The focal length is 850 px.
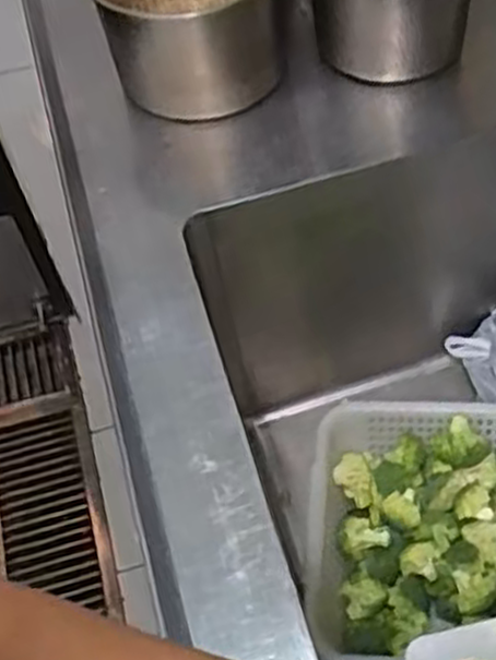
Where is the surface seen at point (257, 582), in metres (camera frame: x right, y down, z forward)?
(0.006, 0.174, 0.576)

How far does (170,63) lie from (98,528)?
1.00 m

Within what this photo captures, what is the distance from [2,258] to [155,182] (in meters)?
0.93

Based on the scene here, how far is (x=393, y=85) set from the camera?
0.89m

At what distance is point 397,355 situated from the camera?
107.5cm

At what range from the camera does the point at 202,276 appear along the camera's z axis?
2.870 ft

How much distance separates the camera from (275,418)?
107.7 cm

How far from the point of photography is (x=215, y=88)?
86.1 centimetres

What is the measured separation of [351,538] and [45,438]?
0.99 metres

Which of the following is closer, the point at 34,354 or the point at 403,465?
the point at 403,465

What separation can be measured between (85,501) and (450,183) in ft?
3.42

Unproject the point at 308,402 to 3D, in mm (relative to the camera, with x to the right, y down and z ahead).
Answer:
(78, 93, 1077)

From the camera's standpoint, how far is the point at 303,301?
0.96 m

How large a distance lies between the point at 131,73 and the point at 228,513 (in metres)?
0.45

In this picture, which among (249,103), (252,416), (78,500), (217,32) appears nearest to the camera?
(217,32)

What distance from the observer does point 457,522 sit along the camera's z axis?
2.939 ft

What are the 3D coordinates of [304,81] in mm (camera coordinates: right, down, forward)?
(60, -257, 905)

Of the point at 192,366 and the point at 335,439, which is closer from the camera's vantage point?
the point at 192,366

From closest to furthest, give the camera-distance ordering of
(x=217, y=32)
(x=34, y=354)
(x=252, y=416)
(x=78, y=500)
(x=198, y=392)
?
1. (x=198, y=392)
2. (x=217, y=32)
3. (x=252, y=416)
4. (x=78, y=500)
5. (x=34, y=354)

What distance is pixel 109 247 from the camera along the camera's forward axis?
813 mm

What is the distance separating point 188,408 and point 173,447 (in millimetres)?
36

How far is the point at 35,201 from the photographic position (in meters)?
1.58

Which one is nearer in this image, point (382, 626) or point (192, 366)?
point (192, 366)
